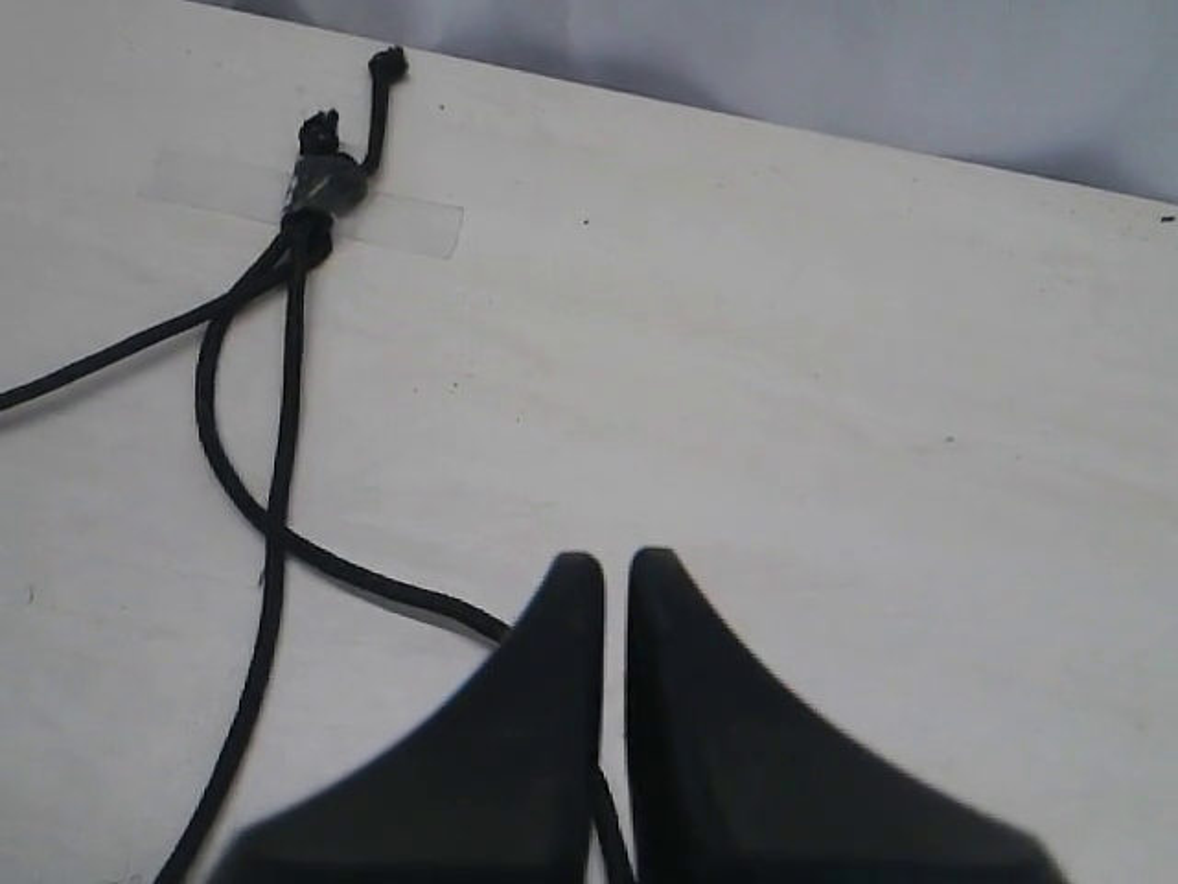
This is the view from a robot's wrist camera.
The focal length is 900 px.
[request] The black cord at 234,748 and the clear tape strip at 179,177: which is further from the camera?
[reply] The clear tape strip
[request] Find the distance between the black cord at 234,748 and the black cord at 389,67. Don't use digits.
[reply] Thirty-two centimetres
